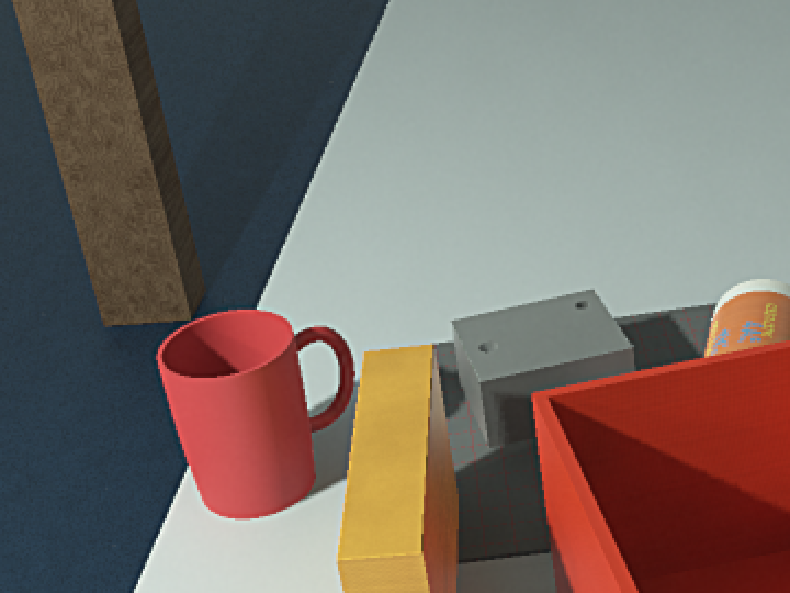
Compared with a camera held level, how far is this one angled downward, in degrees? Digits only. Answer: 27
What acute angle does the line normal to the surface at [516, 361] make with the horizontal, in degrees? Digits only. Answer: 88
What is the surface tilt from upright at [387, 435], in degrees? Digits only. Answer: 90
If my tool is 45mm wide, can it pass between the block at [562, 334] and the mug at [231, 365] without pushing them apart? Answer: Yep.
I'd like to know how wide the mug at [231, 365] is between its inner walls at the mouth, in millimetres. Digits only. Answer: 78
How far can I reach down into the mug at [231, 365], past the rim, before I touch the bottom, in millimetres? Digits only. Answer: 101
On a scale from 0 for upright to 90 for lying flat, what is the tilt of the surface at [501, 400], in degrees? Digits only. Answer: 0
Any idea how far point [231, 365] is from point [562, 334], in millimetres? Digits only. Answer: 210
